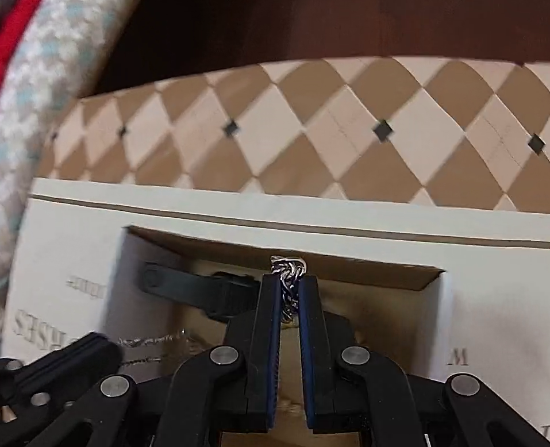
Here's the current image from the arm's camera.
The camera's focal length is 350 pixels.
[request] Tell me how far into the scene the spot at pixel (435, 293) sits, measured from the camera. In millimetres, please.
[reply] 152
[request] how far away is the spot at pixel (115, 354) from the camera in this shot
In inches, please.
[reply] 5.7
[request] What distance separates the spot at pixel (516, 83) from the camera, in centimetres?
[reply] 21.7
